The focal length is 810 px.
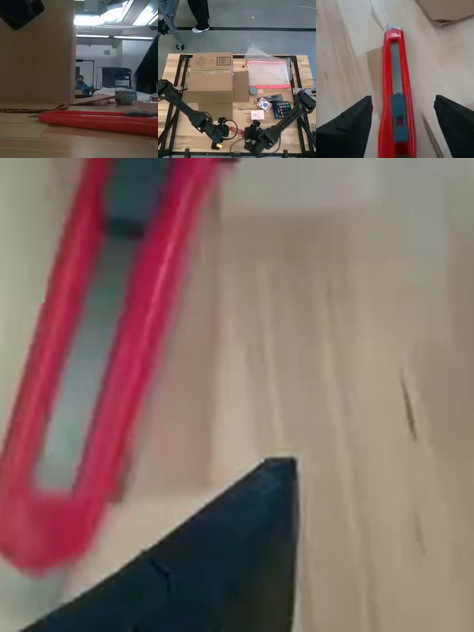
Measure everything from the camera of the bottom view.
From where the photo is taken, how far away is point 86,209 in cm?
21.0

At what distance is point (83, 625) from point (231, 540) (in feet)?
0.06

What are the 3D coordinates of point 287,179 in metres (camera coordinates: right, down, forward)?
(0.015, -0.063, 0.232)

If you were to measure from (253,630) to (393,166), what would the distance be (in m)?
0.19

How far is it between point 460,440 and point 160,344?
0.276 feet

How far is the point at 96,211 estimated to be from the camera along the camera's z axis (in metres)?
0.21

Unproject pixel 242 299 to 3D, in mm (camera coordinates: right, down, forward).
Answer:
(2, -26, 221)

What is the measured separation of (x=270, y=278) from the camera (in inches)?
8.78

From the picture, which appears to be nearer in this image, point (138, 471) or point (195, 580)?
point (195, 580)

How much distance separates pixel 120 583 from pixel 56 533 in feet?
0.41

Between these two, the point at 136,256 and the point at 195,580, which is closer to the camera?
the point at 195,580

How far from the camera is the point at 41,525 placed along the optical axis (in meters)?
0.19

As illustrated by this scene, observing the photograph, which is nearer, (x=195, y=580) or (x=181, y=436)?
(x=195, y=580)

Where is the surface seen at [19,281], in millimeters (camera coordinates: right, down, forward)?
(-57, -30, 218)

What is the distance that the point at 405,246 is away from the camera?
0.23 m

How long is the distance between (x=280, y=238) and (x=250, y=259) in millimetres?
11

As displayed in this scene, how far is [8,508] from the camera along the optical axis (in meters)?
0.19

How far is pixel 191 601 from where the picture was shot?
0.223 ft

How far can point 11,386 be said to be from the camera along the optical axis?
211 mm

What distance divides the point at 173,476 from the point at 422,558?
2.63 inches

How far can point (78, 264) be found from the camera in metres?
0.21
